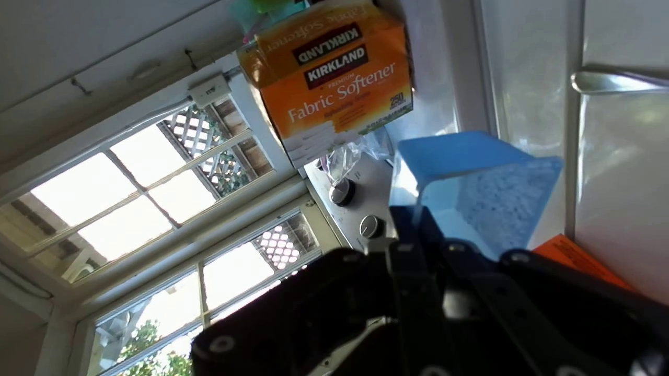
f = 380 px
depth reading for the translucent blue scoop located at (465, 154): 0.5 feet
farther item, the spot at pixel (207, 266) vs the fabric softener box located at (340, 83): the spot at pixel (207, 266)
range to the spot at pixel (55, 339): 4.6 feet
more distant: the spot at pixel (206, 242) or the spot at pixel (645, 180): the spot at pixel (206, 242)
